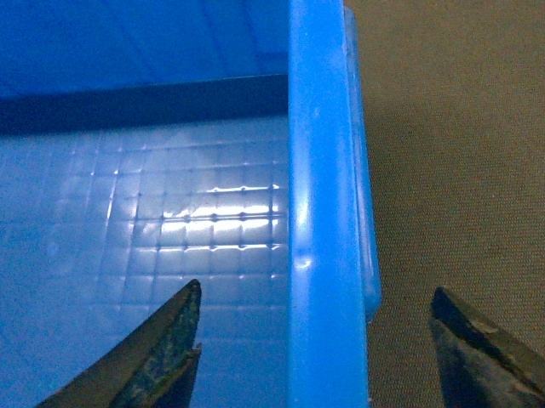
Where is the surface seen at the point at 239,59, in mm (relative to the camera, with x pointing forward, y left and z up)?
(269, 32, 120)

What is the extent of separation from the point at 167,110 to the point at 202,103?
31 mm

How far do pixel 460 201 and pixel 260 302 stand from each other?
0.157 m

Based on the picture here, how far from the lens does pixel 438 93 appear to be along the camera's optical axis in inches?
11.01

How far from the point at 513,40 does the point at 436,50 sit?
0.064 metres

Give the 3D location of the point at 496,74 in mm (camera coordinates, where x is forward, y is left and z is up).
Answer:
(281, -179, 114)

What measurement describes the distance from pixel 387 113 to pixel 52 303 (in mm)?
293

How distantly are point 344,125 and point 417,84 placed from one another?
244mm

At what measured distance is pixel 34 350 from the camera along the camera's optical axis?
0.763ft

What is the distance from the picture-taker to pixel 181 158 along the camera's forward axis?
0.273 m

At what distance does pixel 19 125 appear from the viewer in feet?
1.009

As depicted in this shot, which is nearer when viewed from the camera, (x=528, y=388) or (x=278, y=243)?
(x=528, y=388)

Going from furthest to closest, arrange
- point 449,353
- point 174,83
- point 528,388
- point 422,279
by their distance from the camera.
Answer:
1. point 174,83
2. point 422,279
3. point 449,353
4. point 528,388

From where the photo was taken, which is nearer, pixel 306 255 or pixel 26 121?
pixel 306 255

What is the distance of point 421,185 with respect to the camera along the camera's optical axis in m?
0.250

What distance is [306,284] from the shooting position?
0.238 feet

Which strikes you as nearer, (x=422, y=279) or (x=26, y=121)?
(x=422, y=279)

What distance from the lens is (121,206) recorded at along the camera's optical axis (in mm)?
265

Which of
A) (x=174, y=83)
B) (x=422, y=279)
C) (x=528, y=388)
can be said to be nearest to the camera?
(x=528, y=388)

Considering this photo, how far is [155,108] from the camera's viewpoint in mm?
293

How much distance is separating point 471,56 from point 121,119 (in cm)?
30.6

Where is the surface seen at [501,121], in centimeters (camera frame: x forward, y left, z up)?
(26.3, -17.2, 6.9)

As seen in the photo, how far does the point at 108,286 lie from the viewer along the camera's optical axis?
9.51 inches
